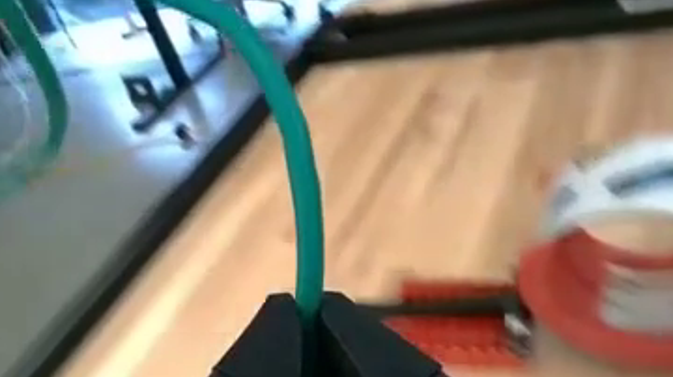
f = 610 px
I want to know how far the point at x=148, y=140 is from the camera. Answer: Maybe 2.73 meters.
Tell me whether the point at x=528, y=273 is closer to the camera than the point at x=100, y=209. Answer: Yes.
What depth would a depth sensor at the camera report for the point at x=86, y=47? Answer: 4.22 meters.
